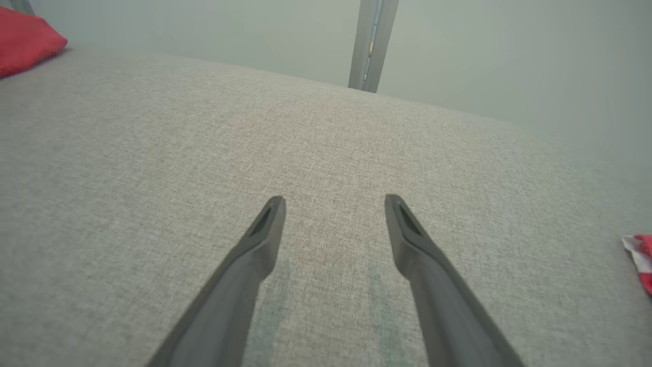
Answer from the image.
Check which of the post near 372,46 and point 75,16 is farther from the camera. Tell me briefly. Point 75,16, by depth.
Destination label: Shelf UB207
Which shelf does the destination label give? The label gives shelf UB207.
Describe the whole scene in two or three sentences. Two dark gripper fingers reach in from the bottom of the view over a wide, mostly empty surface with a speckled, fabric-like grey texture. Red items are only partly visible at the left and right edges. Behind the surface is a plain pale backdrop with a metallic vertical post in front of it.
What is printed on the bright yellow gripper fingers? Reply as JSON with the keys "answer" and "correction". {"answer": null, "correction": "The gripper fingers are dark grey, not bright yellow, and no printing is visible on them."}
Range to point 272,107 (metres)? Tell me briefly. About 0.246 metres from the camera.
